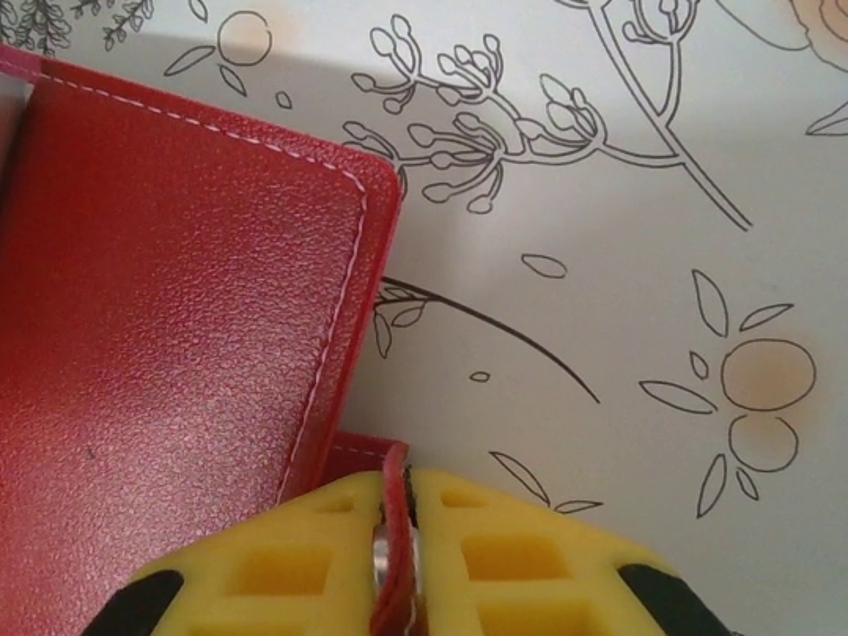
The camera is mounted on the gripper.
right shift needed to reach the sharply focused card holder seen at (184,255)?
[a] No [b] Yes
a
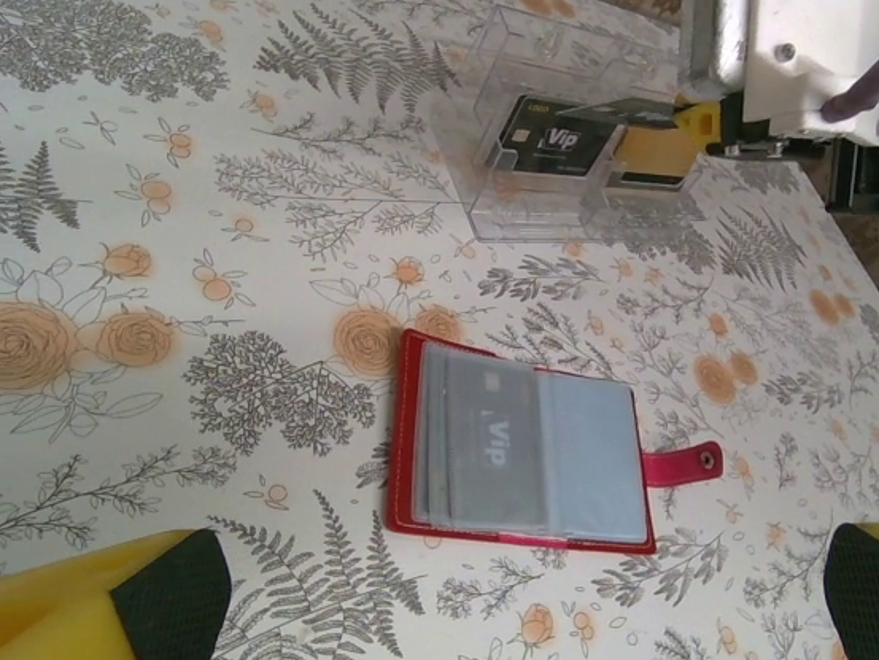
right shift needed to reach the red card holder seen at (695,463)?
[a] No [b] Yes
b
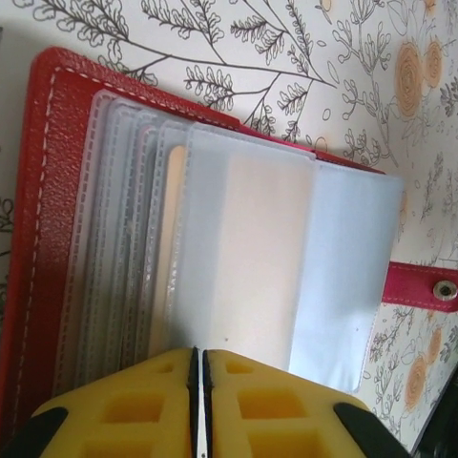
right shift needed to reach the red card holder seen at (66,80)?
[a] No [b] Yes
a
